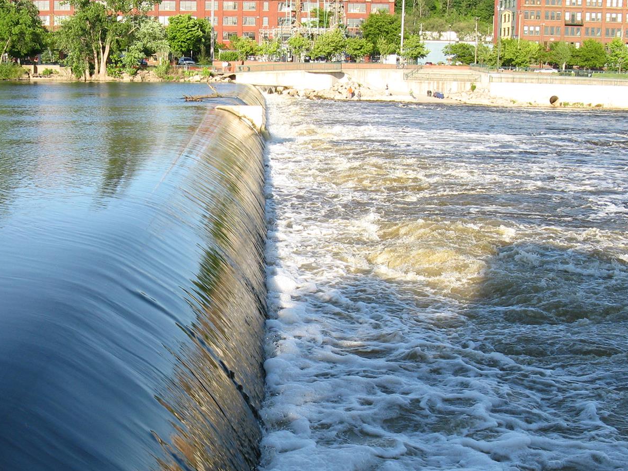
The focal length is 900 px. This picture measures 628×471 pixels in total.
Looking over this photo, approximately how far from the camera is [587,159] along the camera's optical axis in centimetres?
2804

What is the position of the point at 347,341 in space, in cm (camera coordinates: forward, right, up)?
(924, 34, -109)

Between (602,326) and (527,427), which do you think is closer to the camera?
(527,427)

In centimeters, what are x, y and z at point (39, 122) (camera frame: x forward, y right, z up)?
(2383, -738, 305)

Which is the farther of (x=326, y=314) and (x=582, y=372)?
(x=326, y=314)

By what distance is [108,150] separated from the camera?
54.3 ft

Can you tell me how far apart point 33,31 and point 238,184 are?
68214mm

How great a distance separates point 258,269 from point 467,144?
70.2ft

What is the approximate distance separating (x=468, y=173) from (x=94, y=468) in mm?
19544

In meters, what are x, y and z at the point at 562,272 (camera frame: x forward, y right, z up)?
(12.23, 3.27, -0.51)

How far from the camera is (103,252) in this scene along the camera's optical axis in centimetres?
747

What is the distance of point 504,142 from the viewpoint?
108 ft

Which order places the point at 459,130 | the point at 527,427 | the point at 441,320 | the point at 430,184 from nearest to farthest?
1. the point at 527,427
2. the point at 441,320
3. the point at 430,184
4. the point at 459,130

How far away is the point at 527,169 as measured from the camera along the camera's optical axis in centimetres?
2433

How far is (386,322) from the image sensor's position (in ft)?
32.9

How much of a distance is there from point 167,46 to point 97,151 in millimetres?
64215

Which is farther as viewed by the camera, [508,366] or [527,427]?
[508,366]

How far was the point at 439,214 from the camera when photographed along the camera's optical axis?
642 inches

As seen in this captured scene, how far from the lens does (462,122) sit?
1731 inches

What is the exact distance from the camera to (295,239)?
564 inches

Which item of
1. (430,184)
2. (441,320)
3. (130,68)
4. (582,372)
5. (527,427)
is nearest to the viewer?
(527,427)

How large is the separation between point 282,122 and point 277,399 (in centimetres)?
3240

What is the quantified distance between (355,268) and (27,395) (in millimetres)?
8404
